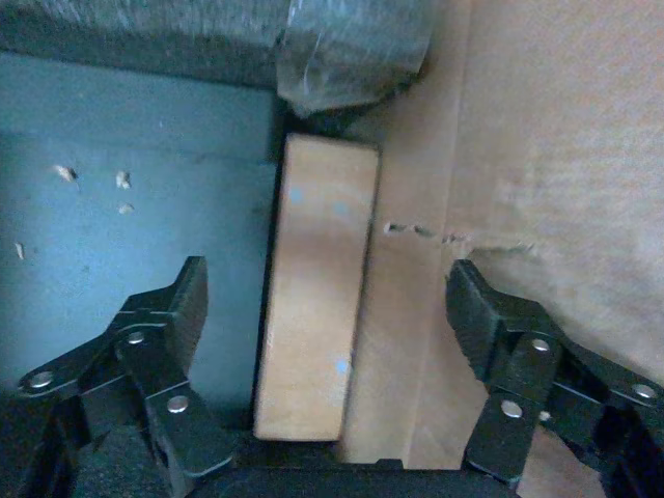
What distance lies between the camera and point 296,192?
243mm

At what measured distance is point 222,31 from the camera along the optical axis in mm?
184

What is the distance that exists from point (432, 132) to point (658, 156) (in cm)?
10.0

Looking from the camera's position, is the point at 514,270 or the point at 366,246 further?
the point at 366,246

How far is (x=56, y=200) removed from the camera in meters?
0.261

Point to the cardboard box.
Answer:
(316, 291)

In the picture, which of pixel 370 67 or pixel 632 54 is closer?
pixel 632 54

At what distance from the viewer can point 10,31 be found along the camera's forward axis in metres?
0.195

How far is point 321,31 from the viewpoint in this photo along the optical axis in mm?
183

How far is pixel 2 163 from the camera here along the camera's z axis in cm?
25.2

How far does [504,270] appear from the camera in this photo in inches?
6.02

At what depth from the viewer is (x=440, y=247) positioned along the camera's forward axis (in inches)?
7.46

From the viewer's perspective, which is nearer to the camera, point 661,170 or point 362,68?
point 661,170

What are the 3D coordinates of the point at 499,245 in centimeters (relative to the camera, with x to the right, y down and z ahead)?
(5.6, -0.1, 15.6)

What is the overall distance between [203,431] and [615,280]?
0.104 meters

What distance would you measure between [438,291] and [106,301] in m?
0.206

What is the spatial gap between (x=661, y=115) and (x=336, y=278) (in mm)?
172

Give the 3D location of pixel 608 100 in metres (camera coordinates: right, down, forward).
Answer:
(0.071, -0.038, 0.121)
